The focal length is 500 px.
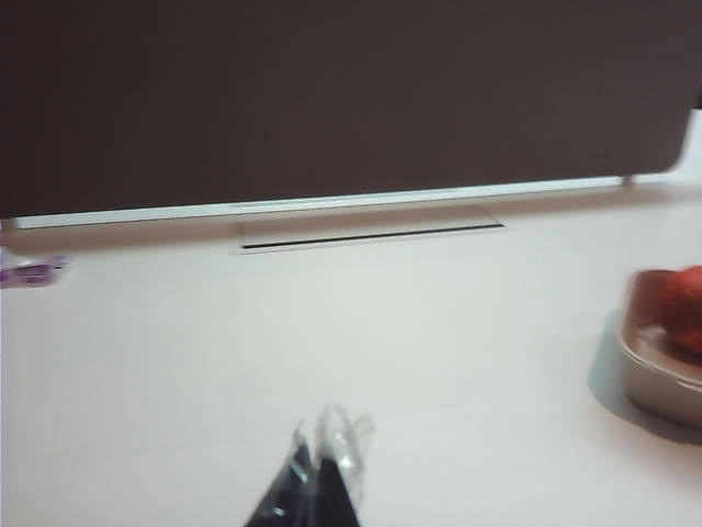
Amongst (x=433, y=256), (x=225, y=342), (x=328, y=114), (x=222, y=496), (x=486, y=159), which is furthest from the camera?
(x=486, y=159)

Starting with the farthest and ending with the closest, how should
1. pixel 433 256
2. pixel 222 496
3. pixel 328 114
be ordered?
pixel 328 114 > pixel 433 256 > pixel 222 496

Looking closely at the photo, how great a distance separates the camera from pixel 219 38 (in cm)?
63.9

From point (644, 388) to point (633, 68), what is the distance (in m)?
0.621

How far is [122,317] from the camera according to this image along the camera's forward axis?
1.617 feet

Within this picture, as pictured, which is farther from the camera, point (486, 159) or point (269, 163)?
point (486, 159)

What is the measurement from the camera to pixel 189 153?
698mm

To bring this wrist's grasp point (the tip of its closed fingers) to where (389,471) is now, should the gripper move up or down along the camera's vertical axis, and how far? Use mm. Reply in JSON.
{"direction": "down", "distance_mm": 96}

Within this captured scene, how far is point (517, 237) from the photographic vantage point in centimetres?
68.4

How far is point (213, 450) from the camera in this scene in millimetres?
339

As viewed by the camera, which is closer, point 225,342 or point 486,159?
point 225,342

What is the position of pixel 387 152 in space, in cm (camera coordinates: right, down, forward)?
(4.2, -17.2, 76.0)

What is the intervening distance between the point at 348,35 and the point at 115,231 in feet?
1.375

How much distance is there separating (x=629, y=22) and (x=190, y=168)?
2.237ft

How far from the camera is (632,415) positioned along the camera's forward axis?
37.1 cm

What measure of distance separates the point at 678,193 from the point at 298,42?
0.684 meters

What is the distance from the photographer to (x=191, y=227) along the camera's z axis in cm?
71.3

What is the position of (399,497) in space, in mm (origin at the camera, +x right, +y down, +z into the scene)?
(24, 142, 304)

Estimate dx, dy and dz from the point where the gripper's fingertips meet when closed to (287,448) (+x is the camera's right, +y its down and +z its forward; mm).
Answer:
(-40, 87, 246)

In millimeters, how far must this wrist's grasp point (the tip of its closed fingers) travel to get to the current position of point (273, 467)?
253

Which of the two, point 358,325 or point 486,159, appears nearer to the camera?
point 358,325

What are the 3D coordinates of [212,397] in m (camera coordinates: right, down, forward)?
(-0.115, 0.103, 0.387)

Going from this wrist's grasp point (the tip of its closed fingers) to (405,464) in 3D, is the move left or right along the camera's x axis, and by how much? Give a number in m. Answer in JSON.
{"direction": "right", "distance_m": 0.039}

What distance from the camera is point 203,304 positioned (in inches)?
20.31

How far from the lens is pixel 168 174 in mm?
706

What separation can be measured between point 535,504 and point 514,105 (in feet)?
2.045

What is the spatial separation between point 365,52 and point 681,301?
1.617 ft
